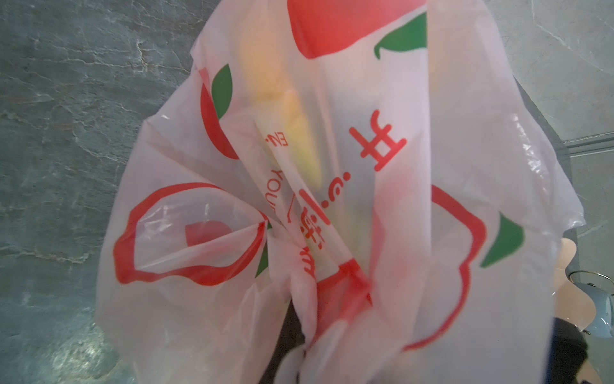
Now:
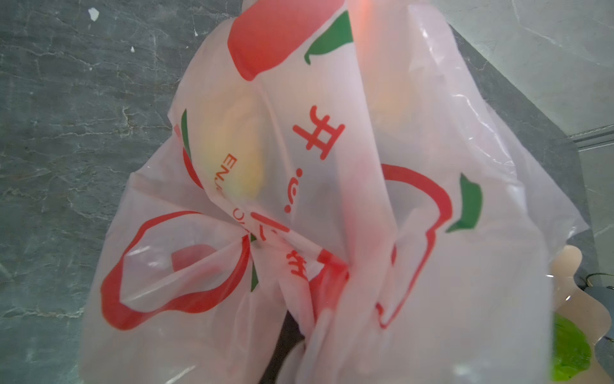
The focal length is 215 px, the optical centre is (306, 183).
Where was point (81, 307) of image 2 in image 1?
[85, 252]
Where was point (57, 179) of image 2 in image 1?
[61, 108]
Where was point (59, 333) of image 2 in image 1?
[60, 278]
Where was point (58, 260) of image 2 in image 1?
[60, 198]
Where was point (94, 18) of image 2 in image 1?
out of view
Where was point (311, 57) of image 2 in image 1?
moved
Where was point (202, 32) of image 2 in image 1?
out of view
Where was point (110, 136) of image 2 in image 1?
[122, 70]
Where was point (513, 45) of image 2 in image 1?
[524, 43]
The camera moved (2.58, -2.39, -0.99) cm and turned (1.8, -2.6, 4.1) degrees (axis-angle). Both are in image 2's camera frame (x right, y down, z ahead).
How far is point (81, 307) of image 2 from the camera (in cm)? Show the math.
In image 1: (85, 252)
Lens distortion: small, but non-square pixels can throw off triangulation
Depth by eye ≈ 13.5 cm
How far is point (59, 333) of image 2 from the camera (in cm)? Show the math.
In image 1: (60, 278)
Lens distortion: small, but non-square pixels can throw off triangulation
Depth by eye ≈ 13.0 cm
